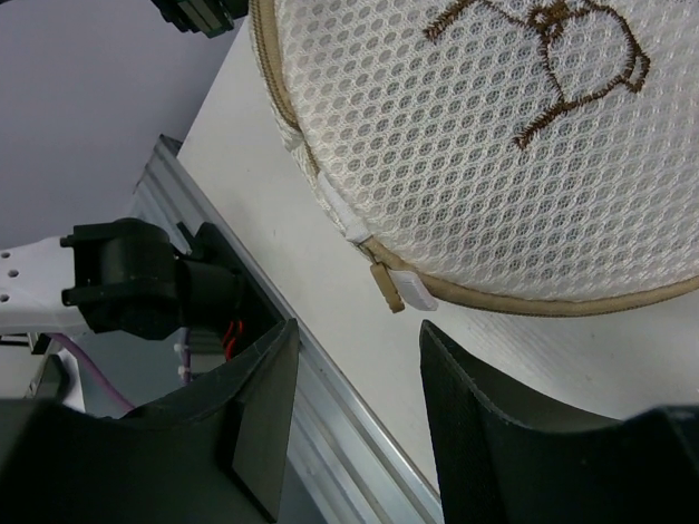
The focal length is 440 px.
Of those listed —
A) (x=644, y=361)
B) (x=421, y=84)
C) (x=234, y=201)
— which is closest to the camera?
(x=421, y=84)

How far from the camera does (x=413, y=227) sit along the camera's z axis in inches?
4.99

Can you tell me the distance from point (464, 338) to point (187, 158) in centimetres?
43.7

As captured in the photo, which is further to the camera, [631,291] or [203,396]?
[631,291]

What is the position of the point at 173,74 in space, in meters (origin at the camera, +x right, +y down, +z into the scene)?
(-0.228, -0.243, 0.572)

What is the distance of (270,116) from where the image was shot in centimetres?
46.9

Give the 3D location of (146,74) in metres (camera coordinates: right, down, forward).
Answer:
(-0.254, -0.236, 0.554)

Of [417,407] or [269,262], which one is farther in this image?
[269,262]

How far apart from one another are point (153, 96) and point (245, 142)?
0.18 metres

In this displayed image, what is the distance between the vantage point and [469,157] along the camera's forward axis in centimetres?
12.4

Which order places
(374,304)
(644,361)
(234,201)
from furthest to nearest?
(234,201) > (374,304) > (644,361)

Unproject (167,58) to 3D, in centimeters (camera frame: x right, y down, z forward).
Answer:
(-22.9, -25.6, 55.7)

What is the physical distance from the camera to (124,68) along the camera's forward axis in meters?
0.54

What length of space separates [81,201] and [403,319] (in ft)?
1.66

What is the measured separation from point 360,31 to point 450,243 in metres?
0.07

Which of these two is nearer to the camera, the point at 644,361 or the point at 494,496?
the point at 494,496

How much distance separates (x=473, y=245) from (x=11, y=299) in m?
0.32

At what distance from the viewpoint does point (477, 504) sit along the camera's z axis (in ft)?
0.24

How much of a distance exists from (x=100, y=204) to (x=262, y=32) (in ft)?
1.93

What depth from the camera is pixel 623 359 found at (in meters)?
0.23

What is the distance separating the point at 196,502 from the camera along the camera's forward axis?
0.203 feet

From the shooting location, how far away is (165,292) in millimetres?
342

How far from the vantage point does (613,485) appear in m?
0.04
